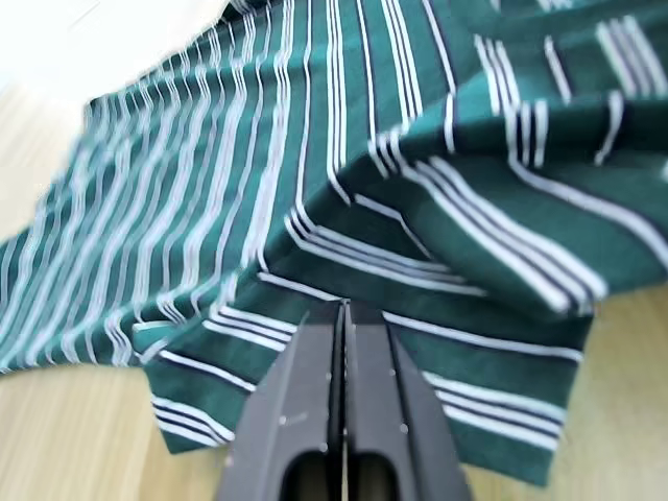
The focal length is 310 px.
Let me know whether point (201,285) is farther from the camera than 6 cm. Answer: Yes.
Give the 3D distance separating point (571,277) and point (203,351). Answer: Roughly 10.6 cm.
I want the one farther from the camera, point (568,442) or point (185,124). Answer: Point (185,124).
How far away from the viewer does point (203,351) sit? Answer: Roughly 10.6 cm.
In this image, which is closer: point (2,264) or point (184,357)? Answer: Point (184,357).
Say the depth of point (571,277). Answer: Roughly 6.8 cm.
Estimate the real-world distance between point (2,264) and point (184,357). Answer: Roughly 25.8 cm.
